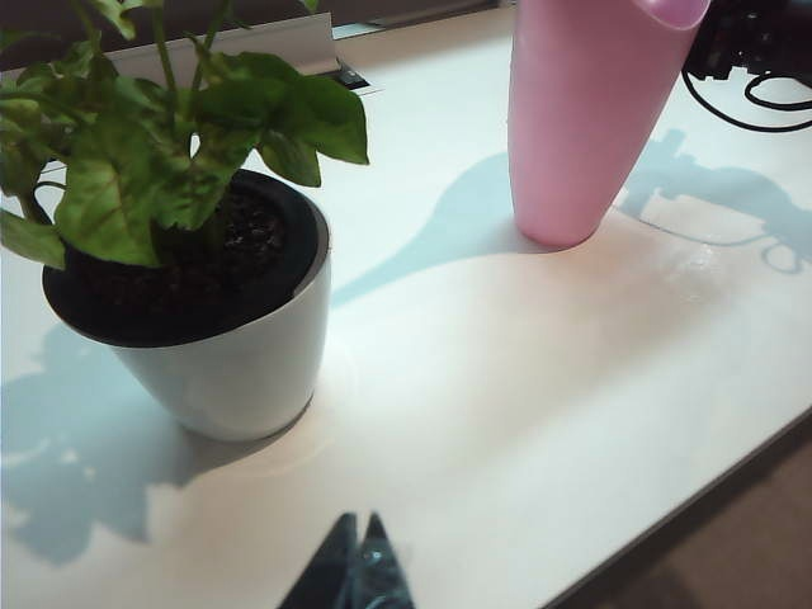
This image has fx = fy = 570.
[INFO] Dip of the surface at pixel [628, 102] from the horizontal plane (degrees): 79 deg
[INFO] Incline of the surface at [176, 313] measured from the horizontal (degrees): 5 deg
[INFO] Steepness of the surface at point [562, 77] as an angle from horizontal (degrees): 79 deg
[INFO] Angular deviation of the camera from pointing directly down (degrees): 44 deg
